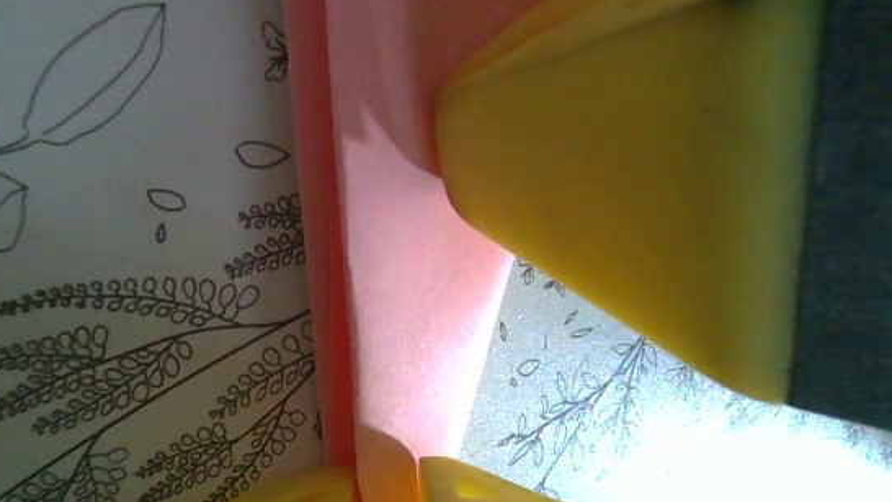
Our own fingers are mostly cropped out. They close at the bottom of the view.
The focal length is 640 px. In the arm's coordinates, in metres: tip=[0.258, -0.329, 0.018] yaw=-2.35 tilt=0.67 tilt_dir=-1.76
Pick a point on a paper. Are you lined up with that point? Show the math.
Paper: at (80, 355)
Spot straight below the gripper: (383, 488)
Error right in the picture: about -0.039 m
Error up in the picture: about 0.026 m
Picture right, in the arm's axes = (cos(yaw), sin(yaw)) = (cos(-2.35), sin(-2.35)) = (-0.703, -0.711)
Picture up, in the arm's axes = (-sin(yaw), cos(yaw)) = (0.711, -0.703)
Move = error right * picture right + error up * picture up = -0.039 * (-0.703, -0.711) + 0.026 * (0.711, -0.703) = (0.046, 0.009) m
Goal = tip + move = (0.258, -0.329) + (0.046, 0.009) = (0.304, -0.320) m
Length of the move = sqrt(0.046^2 + 0.009^2) = 0.047 m
Lined up (within 0.02 m)? 0.047 >= 0.02, so no
